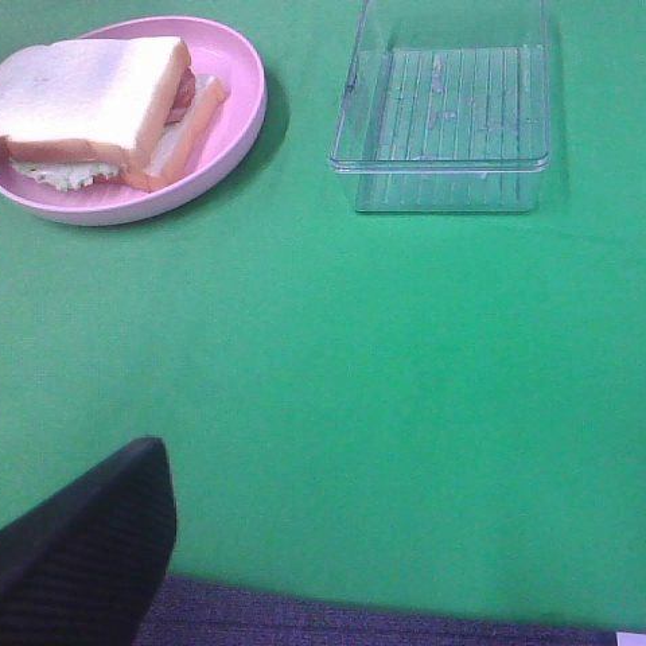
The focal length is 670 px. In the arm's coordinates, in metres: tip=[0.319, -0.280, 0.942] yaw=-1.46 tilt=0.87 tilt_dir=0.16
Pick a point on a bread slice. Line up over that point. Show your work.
Bread slice: at (89, 100)
Where the gripper would land: (422, 594)
Gap right in the image ≈ -0.225 m
Gap up in the image ≈ 0.315 m
Image right, in the arm's axes = (cos(yaw), sin(yaw)) = (cos(-1.46), sin(-1.46)) = (0.111, -0.994)
Image up, in the arm's axes = (-sin(yaw), cos(yaw)) = (0.994, 0.111)
Move = gap right * image right + gap up * image up = -0.225 * (0.111, -0.994) + 0.315 * (0.994, 0.111) = (0.288, 0.259) m
Goal = tip + move = (0.319, -0.280) + (0.288, 0.259) = (0.607, -0.021) m
Distance to move = sqrt(0.288^2 + 0.259^2) = 0.387 m
Lined up before moving (within 0.02 m)? 0.387 >= 0.02, so no
